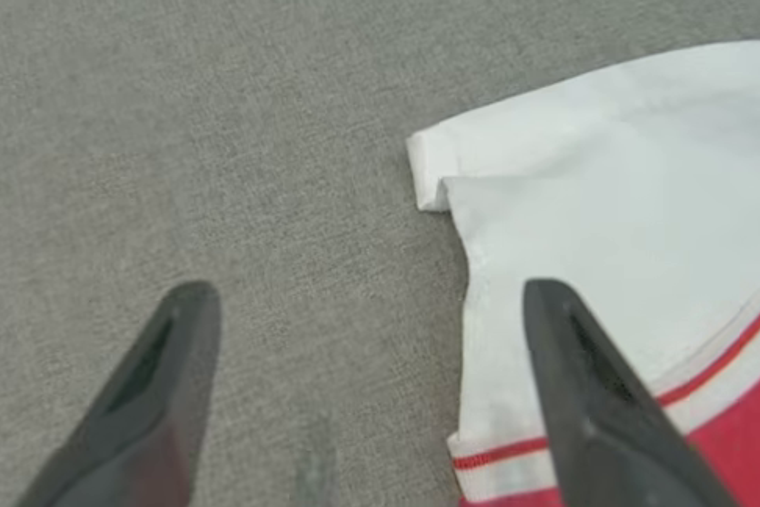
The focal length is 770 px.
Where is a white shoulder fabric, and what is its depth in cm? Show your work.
Pixel: (643, 183)
Opposite edges: (597, 70), (689, 356)
Apparent size = sqrt((689 - 597)^2 + (356 - 70)^2) = 300 px
Actual size: about 8.8 cm
Depth = focal length * actual size / apparent size = 770 * 8.8 / 300 = 22.6 cm
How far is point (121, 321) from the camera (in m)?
0.223
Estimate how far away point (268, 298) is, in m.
0.223
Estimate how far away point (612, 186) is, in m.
0.218
